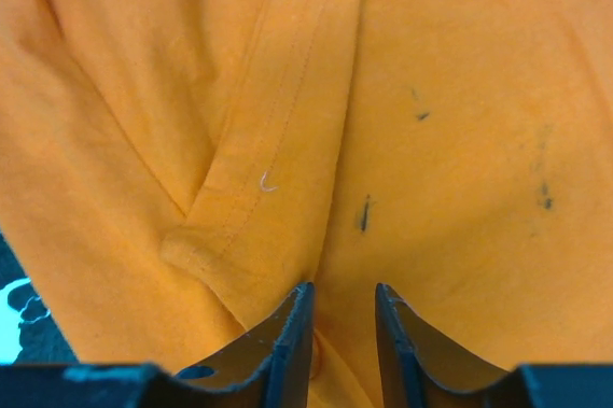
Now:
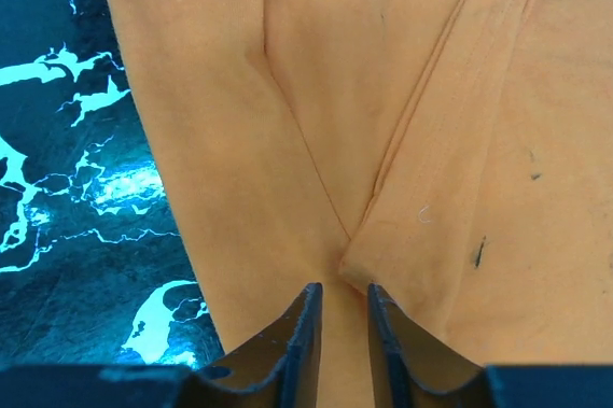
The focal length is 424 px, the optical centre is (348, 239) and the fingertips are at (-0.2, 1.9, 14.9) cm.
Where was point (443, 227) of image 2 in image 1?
[292, 193]
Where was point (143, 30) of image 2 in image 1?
out of view
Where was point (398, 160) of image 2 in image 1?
[233, 127]
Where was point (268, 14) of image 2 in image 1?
out of view
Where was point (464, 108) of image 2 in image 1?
[312, 51]
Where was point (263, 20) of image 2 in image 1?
[43, 2]
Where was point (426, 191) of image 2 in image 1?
[270, 155]
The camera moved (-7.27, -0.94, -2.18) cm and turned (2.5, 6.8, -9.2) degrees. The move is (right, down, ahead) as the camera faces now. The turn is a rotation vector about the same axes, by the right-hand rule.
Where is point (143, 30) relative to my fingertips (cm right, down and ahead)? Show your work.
Same point in image 1: out of view, so can't triangulate
Estimated depth: about 14.9 cm
Right of the camera: about -7.3 cm
Down from the camera: about -7.5 cm
Offset = (right, down, depth) - fingertips = (-7.3, -7.5, 14.9) - (-0.2, 1.9, 14.9) = (-7.1, -9.4, 0.0) cm
If I closed now, would that point be between the fingertips? no
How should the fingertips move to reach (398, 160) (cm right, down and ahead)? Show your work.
Same point in image 1: (233, 127)
Lens distortion: small
Without the rotation = (233, 127) rotated by (-2.5, -6.8, 9.2) degrees = (198, 121)
Parallax in x = 198 - 398 = -200 px
Pixels from centre = 198 - 348 = -150 px
Depth = (focal length * move right - pixels from centre * move ahead) / parallax = (424 * (-7.27) - (-150) * (-2.18)) / (-200) = (-3082.48 - 327) / (-200) = -3409.48 / (-200) = 17.0 cm
Right of the camera = (x - centre x) * depth / focal length = (398 - 348) * 17.0 / 424 = 2.0 cm
Down from the camera = (y - centre y) * depth / focal length = (160 - 239) * 17.0 / 424 = -3.2 cm
Offset = (right, down, depth) - fingertips = (2.0, -3.2, 17.0) - (-0.2, 1.9, 14.9) = (2.2, -5.1, 2.1) cm
If I closed now, would that point be between the fingertips? no
